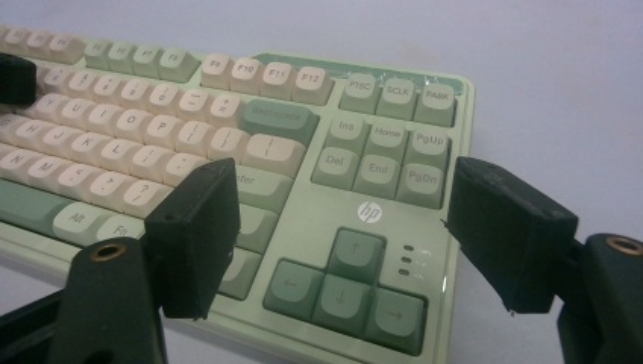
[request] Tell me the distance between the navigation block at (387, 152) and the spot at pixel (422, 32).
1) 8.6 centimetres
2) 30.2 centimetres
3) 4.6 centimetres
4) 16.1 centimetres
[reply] 4
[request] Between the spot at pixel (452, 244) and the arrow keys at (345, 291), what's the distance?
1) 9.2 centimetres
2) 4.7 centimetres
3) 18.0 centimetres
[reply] 2
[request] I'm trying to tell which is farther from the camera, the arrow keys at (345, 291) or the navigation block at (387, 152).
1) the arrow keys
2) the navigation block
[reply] 2
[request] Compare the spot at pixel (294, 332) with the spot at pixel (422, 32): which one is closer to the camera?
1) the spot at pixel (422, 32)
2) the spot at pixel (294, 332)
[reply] 2
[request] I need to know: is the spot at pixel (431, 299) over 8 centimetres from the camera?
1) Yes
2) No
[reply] 1
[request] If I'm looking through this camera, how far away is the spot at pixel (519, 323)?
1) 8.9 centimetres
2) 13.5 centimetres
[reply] 2
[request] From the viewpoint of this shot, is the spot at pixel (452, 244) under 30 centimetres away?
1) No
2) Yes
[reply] 2
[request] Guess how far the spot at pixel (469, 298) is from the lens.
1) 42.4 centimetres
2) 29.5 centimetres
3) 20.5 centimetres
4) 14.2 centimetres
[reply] 4
